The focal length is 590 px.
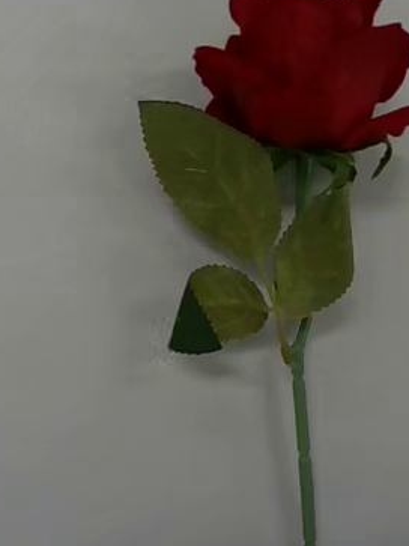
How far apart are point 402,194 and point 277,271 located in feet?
0.27

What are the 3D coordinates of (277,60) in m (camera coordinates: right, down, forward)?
(0.026, -0.076, 0.203)

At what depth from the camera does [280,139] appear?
21.6 cm

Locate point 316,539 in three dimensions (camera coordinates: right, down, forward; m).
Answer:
(0.046, 0.106, 0.249)

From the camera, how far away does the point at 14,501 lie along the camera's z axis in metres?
0.24

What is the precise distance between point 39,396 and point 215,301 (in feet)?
0.26

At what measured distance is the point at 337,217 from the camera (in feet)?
0.70

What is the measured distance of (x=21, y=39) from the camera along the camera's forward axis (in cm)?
25.2

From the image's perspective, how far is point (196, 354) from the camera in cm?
25.0

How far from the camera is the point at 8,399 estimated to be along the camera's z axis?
24.0 cm

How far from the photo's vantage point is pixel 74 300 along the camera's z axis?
0.25 metres

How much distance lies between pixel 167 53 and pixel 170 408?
15.4 centimetres

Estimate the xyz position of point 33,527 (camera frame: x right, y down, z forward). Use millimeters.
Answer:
(-63, 94, 237)

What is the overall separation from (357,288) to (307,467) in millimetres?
77

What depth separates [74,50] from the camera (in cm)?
25.4

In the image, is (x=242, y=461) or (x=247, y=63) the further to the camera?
(x=242, y=461)

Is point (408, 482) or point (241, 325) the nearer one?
point (241, 325)

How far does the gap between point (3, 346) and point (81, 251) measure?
0.05 meters

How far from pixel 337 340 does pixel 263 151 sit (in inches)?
3.58

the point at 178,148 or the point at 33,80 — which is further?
the point at 33,80

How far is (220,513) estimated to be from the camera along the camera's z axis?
0.25m
